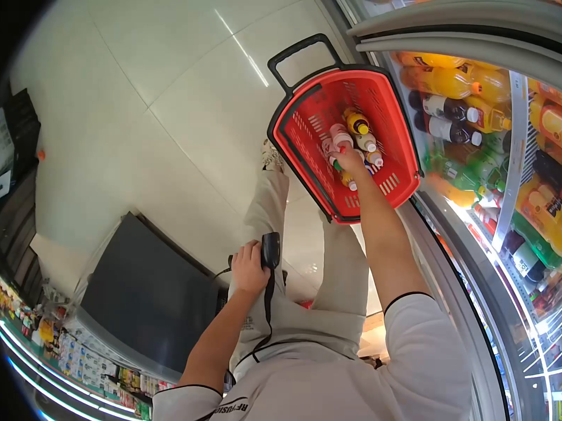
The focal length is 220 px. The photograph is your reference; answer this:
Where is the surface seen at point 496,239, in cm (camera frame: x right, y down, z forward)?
(68.0, 9.0, 42.3)

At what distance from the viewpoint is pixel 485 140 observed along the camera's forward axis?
17.53 inches

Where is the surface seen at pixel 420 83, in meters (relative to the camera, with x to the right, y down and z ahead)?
(0.376, -0.365, 0.431)

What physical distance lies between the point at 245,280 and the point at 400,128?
563 mm

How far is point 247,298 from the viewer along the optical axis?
47.9 cm

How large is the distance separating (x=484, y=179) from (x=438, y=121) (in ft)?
0.790

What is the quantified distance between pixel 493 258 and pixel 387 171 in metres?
0.528

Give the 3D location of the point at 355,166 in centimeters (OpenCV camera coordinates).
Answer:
(18.1, -10.9, 50.2)

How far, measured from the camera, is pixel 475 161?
490 mm

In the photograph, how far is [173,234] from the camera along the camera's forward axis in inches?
48.16

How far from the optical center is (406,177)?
24.16 inches

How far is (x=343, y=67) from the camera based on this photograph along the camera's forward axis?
1.301ft

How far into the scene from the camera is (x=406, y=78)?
0.480 metres

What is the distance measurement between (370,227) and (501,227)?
473mm

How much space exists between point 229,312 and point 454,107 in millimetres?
792

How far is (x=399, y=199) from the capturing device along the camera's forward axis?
0.641 m

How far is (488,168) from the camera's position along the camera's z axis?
431 mm
